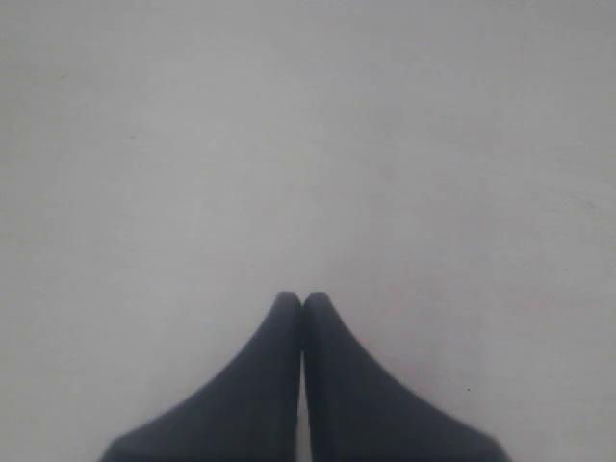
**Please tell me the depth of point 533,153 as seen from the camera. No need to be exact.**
13in.

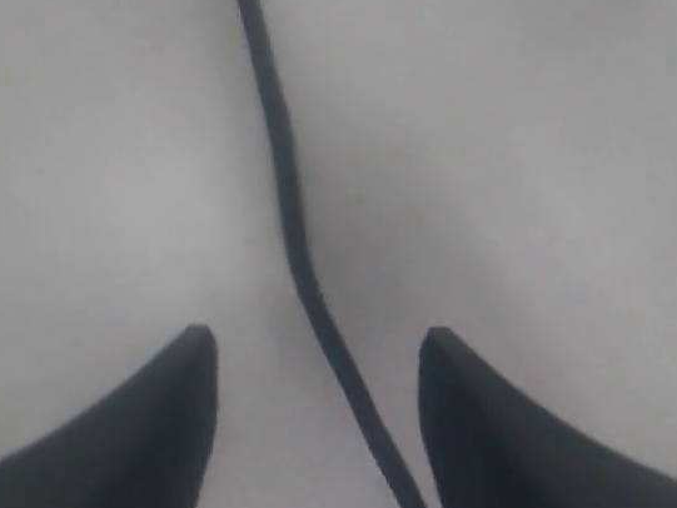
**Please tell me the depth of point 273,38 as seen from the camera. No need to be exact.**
8in.

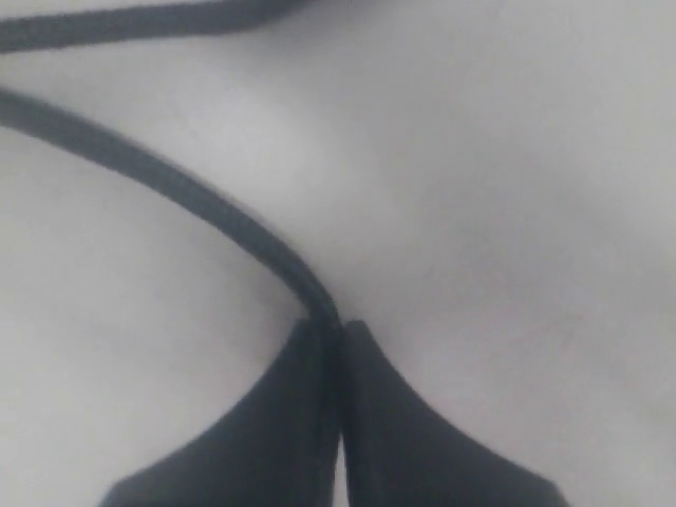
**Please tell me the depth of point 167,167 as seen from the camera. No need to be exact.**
5in.

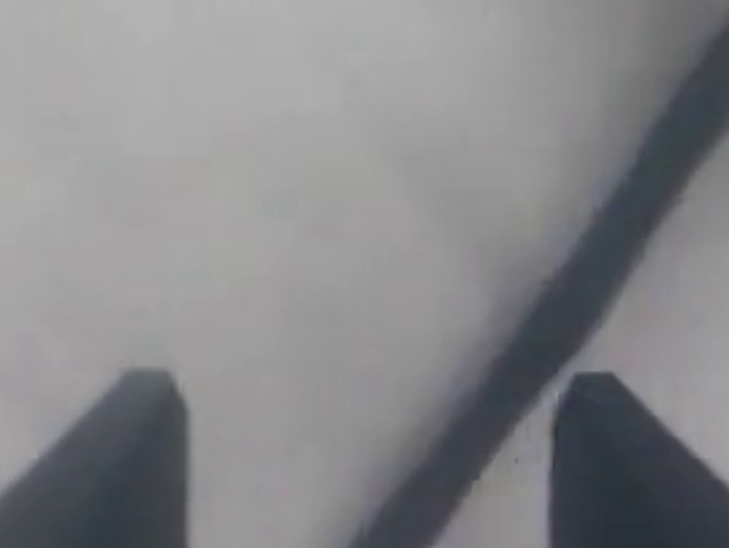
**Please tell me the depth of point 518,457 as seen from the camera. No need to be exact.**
6in.

